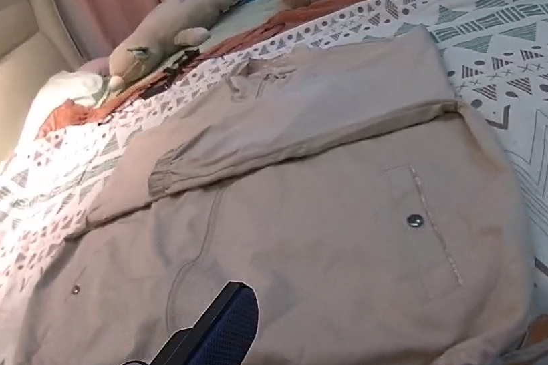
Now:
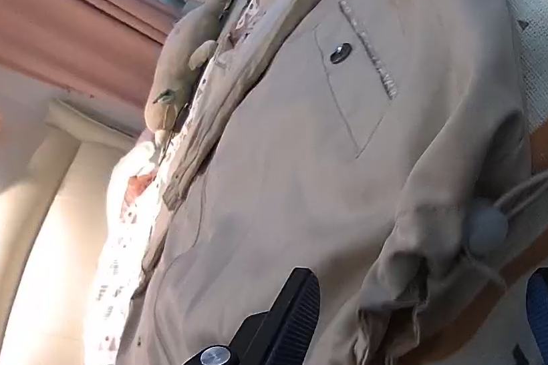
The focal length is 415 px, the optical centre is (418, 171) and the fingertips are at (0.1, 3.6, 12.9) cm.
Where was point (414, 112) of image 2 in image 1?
[471, 303]
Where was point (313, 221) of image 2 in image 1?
[384, 324]
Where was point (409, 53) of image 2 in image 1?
[476, 268]
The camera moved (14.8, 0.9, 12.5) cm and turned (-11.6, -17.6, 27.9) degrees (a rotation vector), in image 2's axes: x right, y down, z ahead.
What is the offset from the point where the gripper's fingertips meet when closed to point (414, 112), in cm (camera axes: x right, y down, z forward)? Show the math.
In image 1: (471, 303)
Lens distortion: small
Corrected for the turn = (471, 303) rotated by (11.6, 17.6, -27.9) degrees = (643, 152)
Parallax in x = 643 − 414 = 229 px
Pixels from centre = 643 − 418 = 225 px
Depth = (focal length × move right − pixels from centre × move ahead) ÷ parallax = (415 × 14.8 − 225 × 12.5) ÷ 229 = (6142 − 2812.5) ÷ 229 = 3329.5 ÷ 229 = 14.5 cm
Right of the camera = (x − centre x) × depth ÷ focal length = (414 − 418) × 14.5 ÷ 415 = -0.1 cm
Down from the camera = (y − centre y) × depth ÷ focal length = (112 − 171) × 14.5 ÷ 415 = -2.1 cm
Offset = (right, down, depth) − fingertips = (-0.1, -2.1, 14.5) − (0.1, 3.6, 12.9) = (-0.2, -5.7, 1.6) cm
Between the fingers? no
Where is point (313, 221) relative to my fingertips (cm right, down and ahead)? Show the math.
In image 1: (384, 324)
Lens distortion: small
Corrected for the turn = (384, 324) rotated by (11.6, 17.6, -27.9) degrees = (563, 209)
Parallax in x = 563 − 313 = 250 px
Pixels from centre = 563 − 418 = 145 px
Depth = (focal length × move right − pixels from centre × move ahead) ÷ parallax = (415 × 14.8 − 145 × 12.5) ÷ 250 = (6142 − 1812.5) ÷ 250 = 4329.5 ÷ 250 = 17.3 cm
Right of the camera ≈ -4.5 cm
Down from the camera ≈ 2.2 cm
Offset = (right, down, depth) − fingertips = (-4.5, 2.2, 17.3) − (0.1, 3.6, 12.9) = (-4.6, -1.4, 4.4) cm
Between the fingers? no
